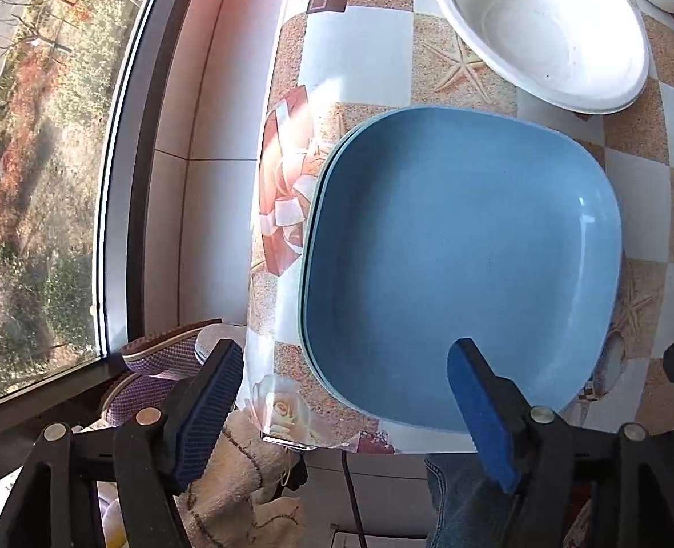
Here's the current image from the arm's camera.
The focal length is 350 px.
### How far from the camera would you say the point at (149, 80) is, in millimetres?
The camera is separated from the point at (149, 80) by 625 mm.

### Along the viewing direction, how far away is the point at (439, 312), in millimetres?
The camera sees the point at (439, 312) at a depth of 161 mm.

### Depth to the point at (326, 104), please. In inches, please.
The camera is separated from the point at (326, 104) by 6.7 in.

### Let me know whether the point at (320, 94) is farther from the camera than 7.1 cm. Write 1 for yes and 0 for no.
1

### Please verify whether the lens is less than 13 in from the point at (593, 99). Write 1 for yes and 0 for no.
1

